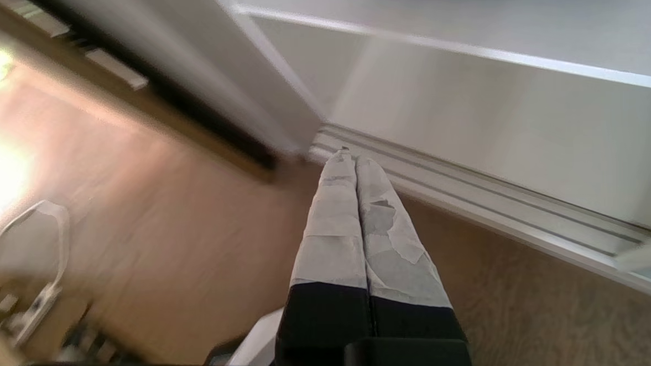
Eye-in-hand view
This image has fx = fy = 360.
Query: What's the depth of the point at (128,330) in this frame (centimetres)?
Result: 123.0
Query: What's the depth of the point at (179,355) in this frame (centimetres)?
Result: 111.3
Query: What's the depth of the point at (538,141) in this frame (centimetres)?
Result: 74.3
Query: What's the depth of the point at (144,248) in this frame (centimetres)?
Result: 127.6
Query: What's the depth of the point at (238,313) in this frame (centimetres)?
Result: 104.7
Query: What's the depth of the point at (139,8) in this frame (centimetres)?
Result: 46.5
